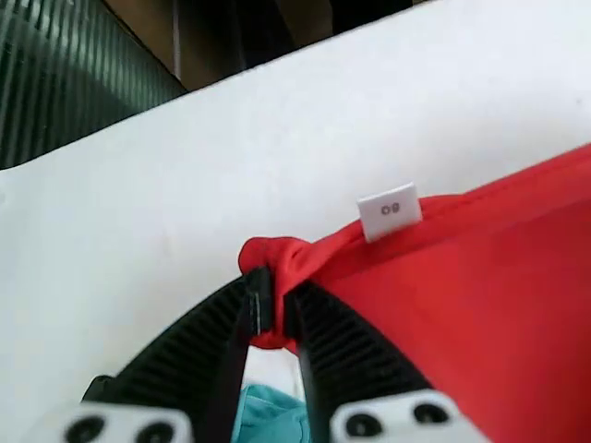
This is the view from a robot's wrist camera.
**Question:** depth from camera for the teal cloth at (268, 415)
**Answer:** The teal cloth at (268, 415) sits about 28.5 cm away.

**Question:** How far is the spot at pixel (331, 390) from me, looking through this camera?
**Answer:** Close to 8.4 cm.

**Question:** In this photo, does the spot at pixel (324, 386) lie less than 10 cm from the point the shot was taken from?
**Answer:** yes

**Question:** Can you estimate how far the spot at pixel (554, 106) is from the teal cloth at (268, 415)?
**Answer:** The distance is about 29.0 cm.

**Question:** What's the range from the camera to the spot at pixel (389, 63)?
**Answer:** Looks like 34.0 cm.

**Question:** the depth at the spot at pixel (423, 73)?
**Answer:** That's 32.9 cm.

